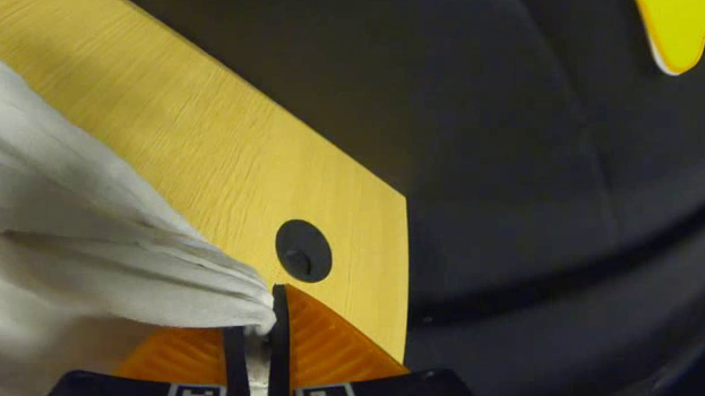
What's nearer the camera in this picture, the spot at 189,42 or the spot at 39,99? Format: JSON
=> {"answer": "spot at 39,99"}
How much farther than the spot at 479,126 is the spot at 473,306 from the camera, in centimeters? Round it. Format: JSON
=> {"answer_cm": 16}
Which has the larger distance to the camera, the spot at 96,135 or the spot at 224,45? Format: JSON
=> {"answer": "spot at 224,45"}
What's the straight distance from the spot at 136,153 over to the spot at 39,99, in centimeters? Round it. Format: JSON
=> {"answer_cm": 7}
